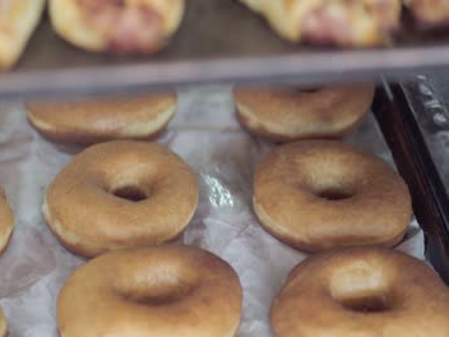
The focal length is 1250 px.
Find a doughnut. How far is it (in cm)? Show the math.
Pixel: (329, 197)
Edges: (254, 184), (411, 211)
Size in pixels = sqrt((411 - 254)^2 + (211 - 184)^2) = 159 px
Physical size ≈ 9.3 cm
Distance = focal length * physical size / size in pixels = 1250 * 9.3 / 159 = 73.1 cm
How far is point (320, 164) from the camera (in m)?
0.757
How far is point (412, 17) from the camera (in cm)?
56.1
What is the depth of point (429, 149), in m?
0.749
